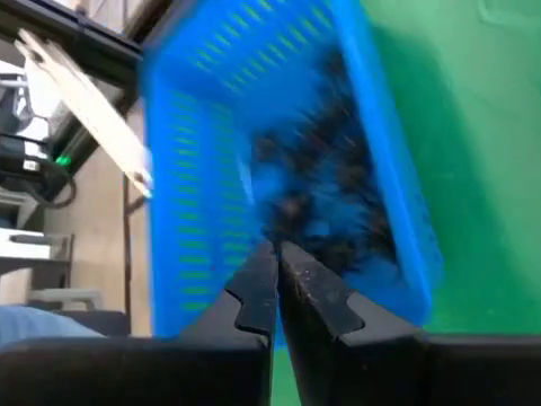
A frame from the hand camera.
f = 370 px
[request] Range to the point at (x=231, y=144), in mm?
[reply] 208 mm.
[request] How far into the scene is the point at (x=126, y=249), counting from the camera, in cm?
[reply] 213.8 cm.
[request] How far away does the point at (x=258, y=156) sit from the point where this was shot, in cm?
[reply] 20.2 cm.
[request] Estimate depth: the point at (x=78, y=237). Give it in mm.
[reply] 2768 mm.
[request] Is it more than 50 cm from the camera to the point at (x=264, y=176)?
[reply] No.
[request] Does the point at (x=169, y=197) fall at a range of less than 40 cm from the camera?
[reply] Yes.
